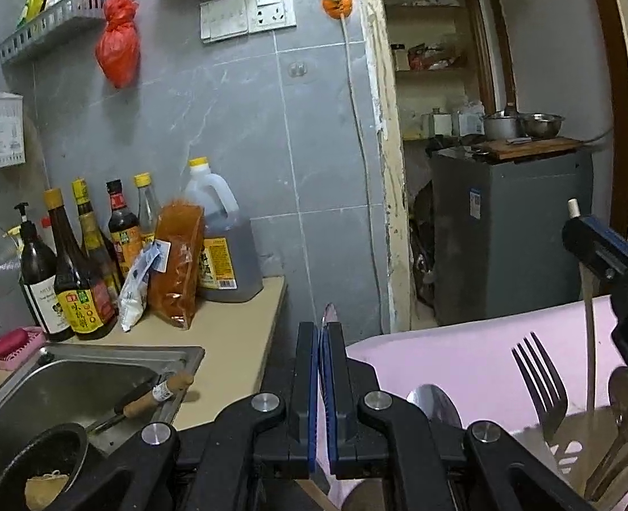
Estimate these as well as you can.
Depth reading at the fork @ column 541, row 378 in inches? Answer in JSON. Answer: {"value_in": 5.9}
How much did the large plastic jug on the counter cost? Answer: I can't tell its price from what I see.
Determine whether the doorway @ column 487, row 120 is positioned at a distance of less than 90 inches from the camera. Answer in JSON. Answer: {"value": true}
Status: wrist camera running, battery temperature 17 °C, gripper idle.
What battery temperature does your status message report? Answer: 17 °C.
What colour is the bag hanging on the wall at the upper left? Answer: The hanging bag is red.
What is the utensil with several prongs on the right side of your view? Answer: A fork.
